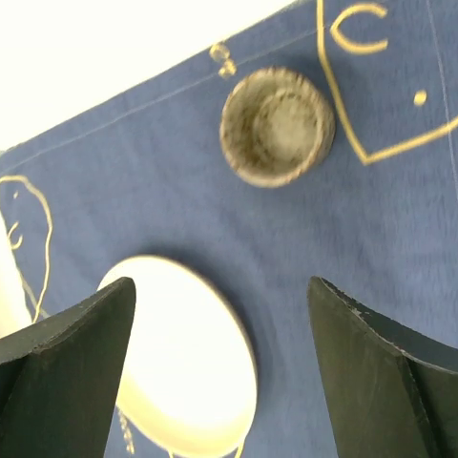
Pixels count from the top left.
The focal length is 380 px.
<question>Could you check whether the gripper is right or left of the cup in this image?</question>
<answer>left</answer>
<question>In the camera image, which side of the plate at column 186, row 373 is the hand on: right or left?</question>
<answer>right</answer>
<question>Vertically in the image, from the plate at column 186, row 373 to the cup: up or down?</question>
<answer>up</answer>
